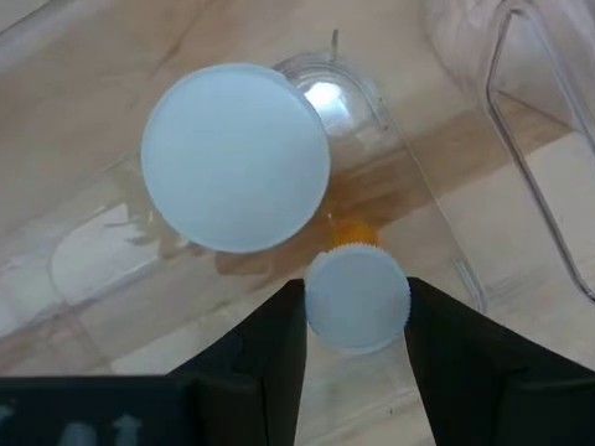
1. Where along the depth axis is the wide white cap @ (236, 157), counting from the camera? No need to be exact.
4 in
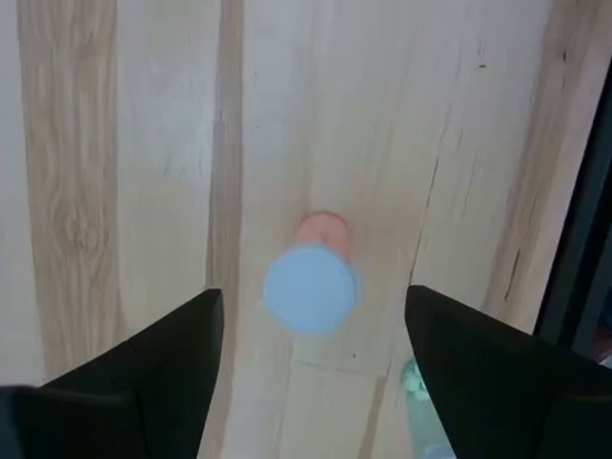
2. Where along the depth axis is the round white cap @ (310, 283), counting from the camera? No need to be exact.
5 in
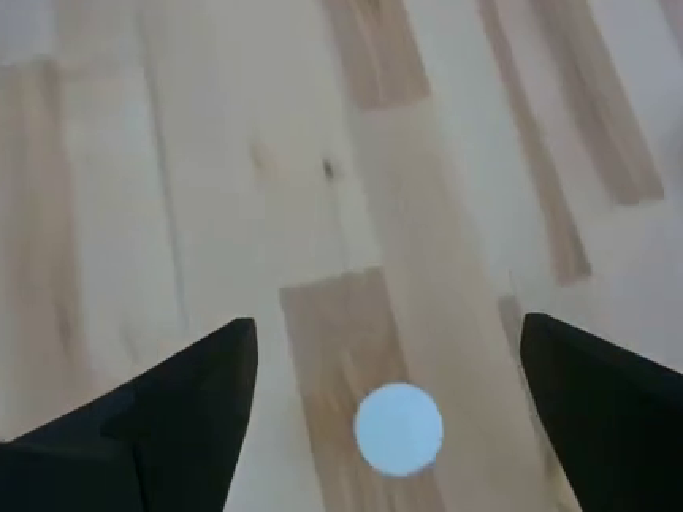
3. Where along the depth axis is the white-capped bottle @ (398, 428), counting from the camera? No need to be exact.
6 in
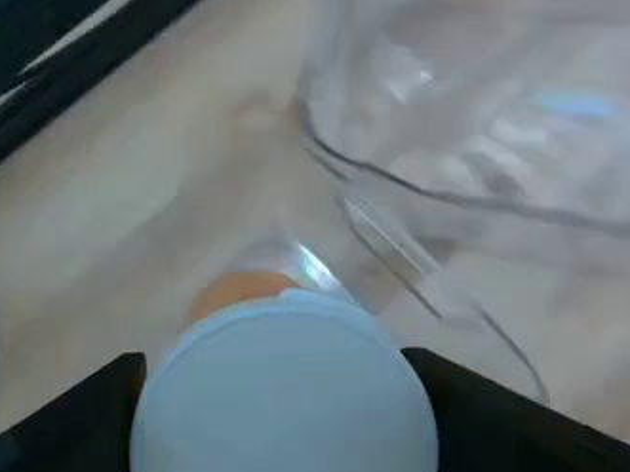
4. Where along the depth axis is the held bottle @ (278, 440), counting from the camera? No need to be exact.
3 in
